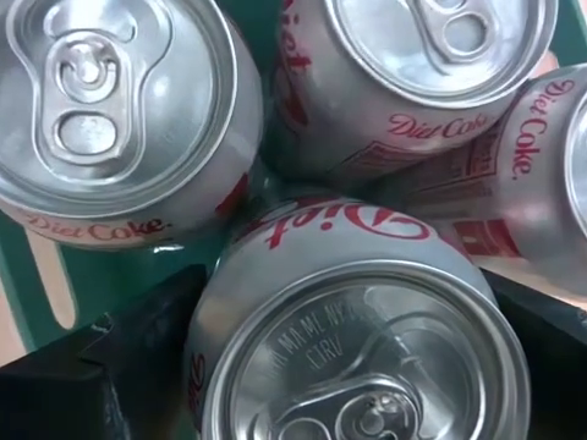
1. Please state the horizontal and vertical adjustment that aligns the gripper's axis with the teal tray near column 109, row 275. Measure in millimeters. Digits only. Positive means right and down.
-97, 30
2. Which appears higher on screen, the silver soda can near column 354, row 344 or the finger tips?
the finger tips
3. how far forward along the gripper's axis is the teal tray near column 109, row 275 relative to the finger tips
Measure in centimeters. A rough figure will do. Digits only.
6
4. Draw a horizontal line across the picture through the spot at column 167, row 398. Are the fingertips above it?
yes
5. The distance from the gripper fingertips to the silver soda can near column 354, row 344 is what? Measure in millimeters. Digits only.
40
